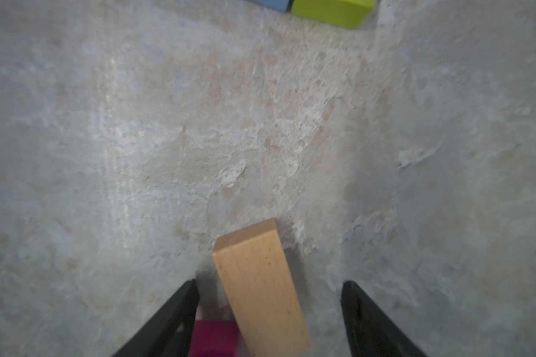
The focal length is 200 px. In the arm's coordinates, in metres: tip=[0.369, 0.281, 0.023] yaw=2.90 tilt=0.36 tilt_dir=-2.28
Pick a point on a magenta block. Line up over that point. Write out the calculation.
Magenta block: pixel (213, 338)
Going straight down, the gripper lands at: (274, 292)
Error right in the picture ≈ -0.029 m
Error up in the picture ≈ -0.020 m
Picture right, in the arm's axes = (cos(yaw), sin(yaw)) = (cos(2.90), sin(2.90)) = (-0.971, 0.239)
Picture up, in the arm's axes = (-sin(yaw), cos(yaw)) = (-0.239, -0.971)
Move = error right × picture right + error up × picture up = -0.029 × (-0.971, 0.239) + (-0.020) × (-0.239, -0.971) = (0.033, 0.012) m
New position = tip + move = (0.369, 0.281) + (0.033, 0.012) = (0.402, 0.293) m
Distance to move = √(0.033² + 0.012²) = 0.035 m
Already lined up (within 0.02 m)? 0.035 ≥ 0.02, so no
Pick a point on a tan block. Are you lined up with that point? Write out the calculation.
Tan block: pixel (259, 284)
Going straight down, the gripper lands at: (274, 292)
Error right in the picture ≈ -0.008 m
Error up in the picture ≈ 0.006 m
Picture right, in the arm's axes = (cos(yaw), sin(yaw)) = (cos(2.90), sin(2.90)) = (-0.971, 0.239)
Picture up, in the arm's axes = (-sin(yaw), cos(yaw)) = (-0.239, -0.971)
Move = error right × picture right + error up × picture up = -0.008 × (-0.971, 0.239) + 0.006 × (-0.239, -0.971) = (0.006, -0.008) m
New position = tip + move = (0.369, 0.281) + (0.006, -0.008) = (0.375, 0.273) m
Distance to move = √(0.006² + (-0.008)²) = 0.010 m
Lined up (within 0.02 m)? 0.010 < 0.02, so yes
